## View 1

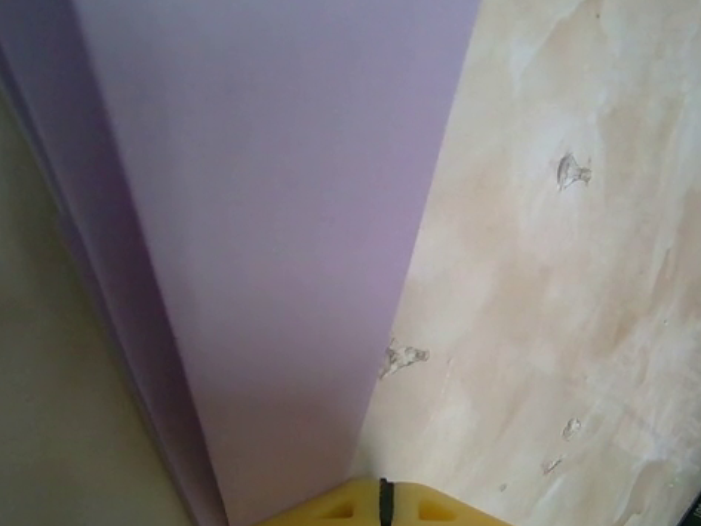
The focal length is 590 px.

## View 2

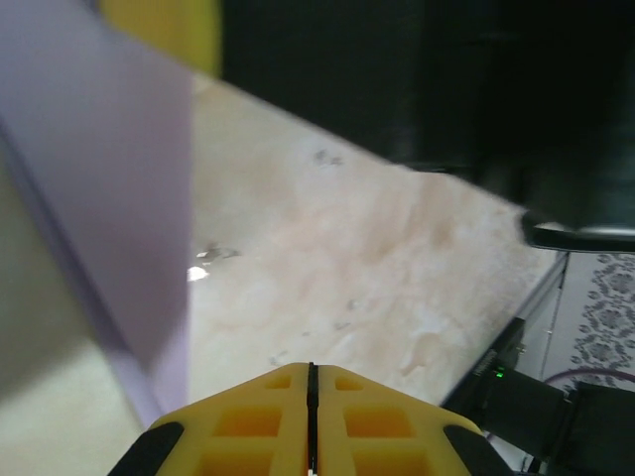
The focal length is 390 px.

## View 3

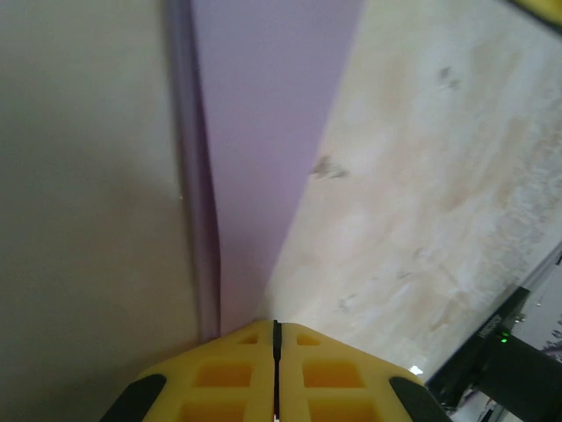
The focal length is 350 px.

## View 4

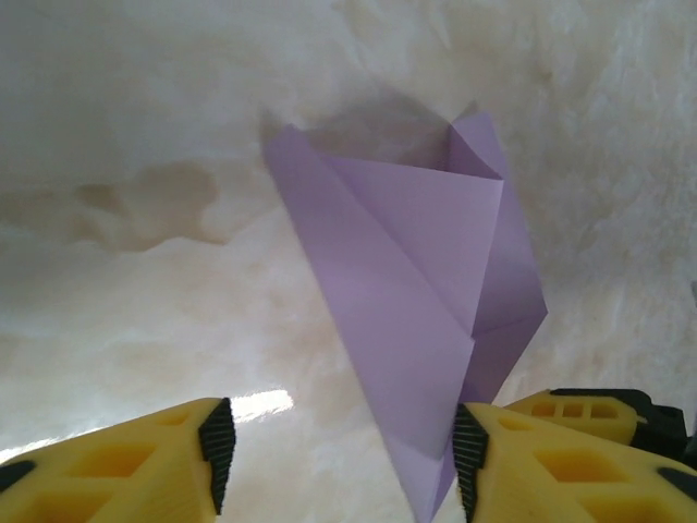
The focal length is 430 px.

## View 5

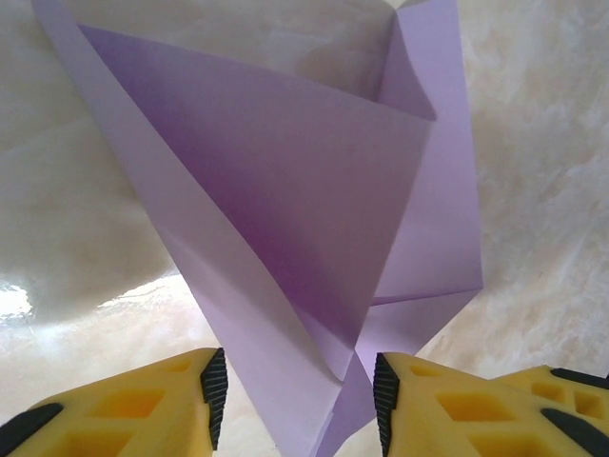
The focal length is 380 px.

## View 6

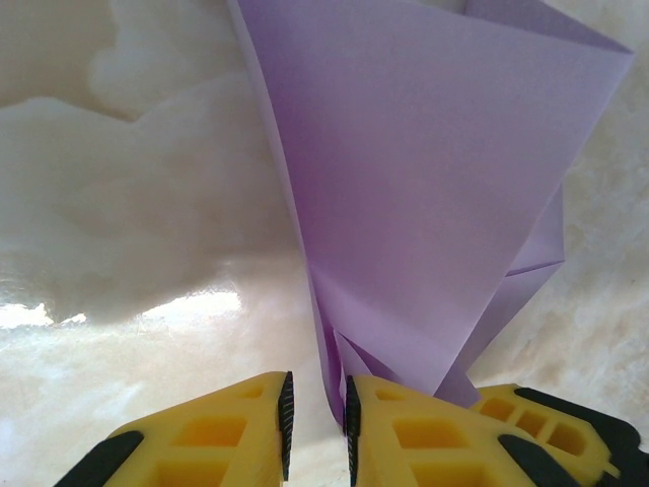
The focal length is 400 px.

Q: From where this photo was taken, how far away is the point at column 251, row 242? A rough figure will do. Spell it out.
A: eleven centimetres
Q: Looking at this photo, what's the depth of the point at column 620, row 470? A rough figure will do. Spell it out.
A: twelve centimetres
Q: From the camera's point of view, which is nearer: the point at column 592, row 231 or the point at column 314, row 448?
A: the point at column 314, row 448
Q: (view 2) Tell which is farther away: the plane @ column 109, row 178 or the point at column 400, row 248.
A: the point at column 400, row 248
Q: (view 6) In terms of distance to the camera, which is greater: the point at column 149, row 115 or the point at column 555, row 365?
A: the point at column 555, row 365
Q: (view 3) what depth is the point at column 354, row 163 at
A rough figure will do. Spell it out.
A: nine centimetres
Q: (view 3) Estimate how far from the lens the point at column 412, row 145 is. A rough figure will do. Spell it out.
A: eleven centimetres
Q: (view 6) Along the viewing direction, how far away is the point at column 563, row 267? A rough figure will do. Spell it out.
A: twenty centimetres
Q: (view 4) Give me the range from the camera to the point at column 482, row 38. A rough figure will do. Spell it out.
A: twenty centimetres
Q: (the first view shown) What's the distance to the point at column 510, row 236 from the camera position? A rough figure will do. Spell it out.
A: ten centimetres
